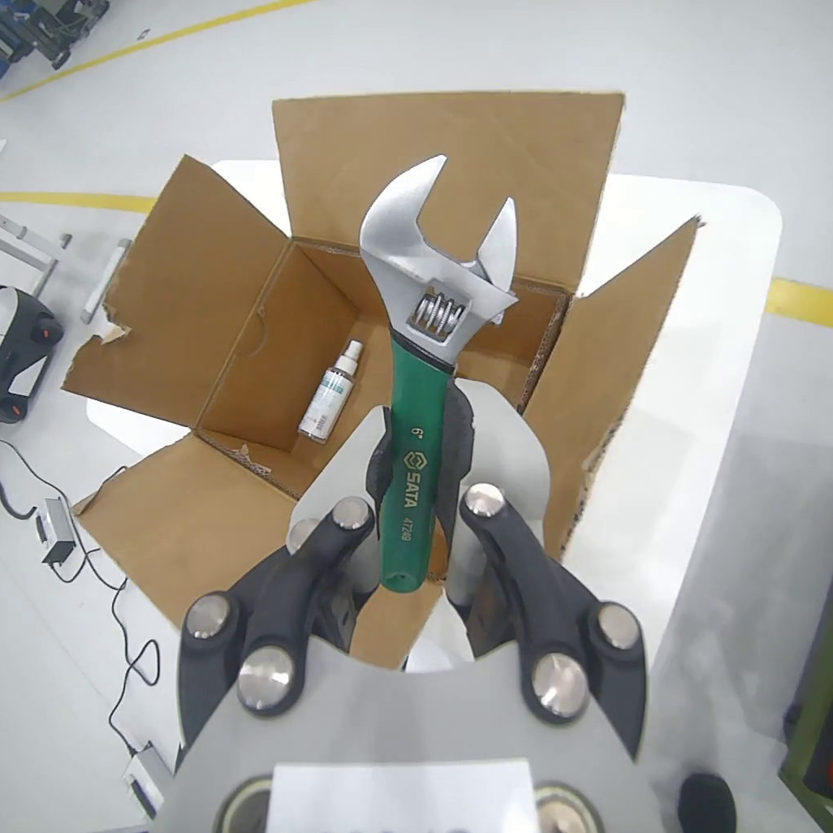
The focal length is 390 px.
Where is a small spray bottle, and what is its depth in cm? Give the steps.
Position in the image: (333, 391)
Opposite edges: (310, 438), (358, 341)
Apparent span = sqrt((358 - 310)**2 + (438 - 341)**2) = 108 px
True span ~ 13.9 cm
Depth = focal length * true span / apparent span = 390 * 13.9 / 108 = 50.2 cm
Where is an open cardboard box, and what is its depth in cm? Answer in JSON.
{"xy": [438, 138], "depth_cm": 28.4}
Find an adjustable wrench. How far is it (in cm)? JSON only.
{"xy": [425, 381], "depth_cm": 11.7}
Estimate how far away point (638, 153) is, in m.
1.097
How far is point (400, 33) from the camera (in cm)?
161.8
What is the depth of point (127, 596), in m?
1.352
